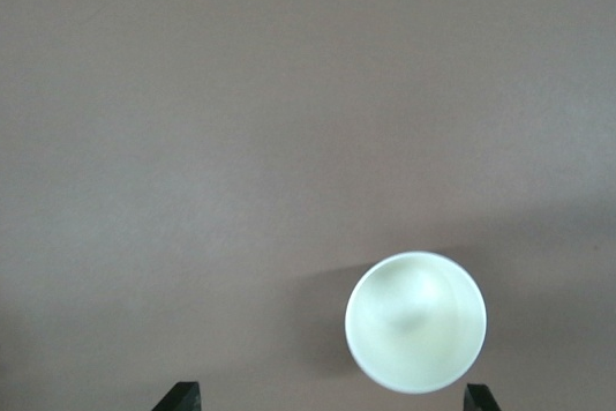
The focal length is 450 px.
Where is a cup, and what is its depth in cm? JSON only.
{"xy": [417, 320], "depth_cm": 32.5}
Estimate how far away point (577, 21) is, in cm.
32.3
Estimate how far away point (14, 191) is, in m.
0.316
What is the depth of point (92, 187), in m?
0.317
